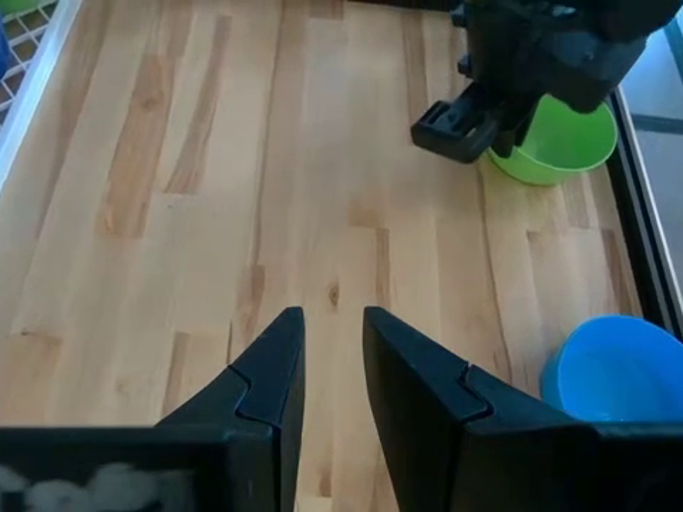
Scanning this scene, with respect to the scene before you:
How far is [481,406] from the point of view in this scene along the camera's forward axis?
65 millimetres

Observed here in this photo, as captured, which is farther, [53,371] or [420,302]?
[420,302]

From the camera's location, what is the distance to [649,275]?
434 millimetres

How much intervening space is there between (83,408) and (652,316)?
0.475 meters

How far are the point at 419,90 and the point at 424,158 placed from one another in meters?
0.089

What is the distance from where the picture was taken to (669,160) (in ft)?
5.654

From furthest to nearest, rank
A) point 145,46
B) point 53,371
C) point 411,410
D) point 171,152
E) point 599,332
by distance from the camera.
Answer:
point 145,46 > point 171,152 > point 599,332 > point 53,371 > point 411,410

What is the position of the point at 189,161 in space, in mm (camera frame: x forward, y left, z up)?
(427, 144, 90)

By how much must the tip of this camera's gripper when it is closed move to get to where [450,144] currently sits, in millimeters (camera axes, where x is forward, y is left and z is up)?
(236, -78, 99)

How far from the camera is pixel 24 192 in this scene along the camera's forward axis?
0.389 meters

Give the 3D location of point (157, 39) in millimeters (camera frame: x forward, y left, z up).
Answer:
(482, 200, 235)

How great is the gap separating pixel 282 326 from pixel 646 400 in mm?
411

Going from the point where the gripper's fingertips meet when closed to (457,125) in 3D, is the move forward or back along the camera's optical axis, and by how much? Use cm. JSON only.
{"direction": "forward", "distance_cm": 24.0}

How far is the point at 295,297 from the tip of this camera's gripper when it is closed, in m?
0.284

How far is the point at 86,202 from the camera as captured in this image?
1.295 ft

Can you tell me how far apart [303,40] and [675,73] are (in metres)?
2.001

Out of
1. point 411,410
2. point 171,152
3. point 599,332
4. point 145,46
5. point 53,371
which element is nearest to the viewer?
point 411,410

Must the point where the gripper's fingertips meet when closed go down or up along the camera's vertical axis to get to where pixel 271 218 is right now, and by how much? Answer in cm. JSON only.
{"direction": "up", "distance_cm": 5.2}

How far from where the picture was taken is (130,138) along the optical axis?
1.402ft

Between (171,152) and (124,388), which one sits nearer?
(124,388)

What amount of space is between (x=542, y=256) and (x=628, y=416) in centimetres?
14.5

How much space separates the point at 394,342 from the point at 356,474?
0.967ft

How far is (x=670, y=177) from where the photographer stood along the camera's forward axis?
5.539ft

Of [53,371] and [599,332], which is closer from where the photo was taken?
[53,371]

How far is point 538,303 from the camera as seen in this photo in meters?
0.423

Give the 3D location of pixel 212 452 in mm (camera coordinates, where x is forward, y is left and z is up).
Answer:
(33, 10, -14)

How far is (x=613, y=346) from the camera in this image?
1.291 ft
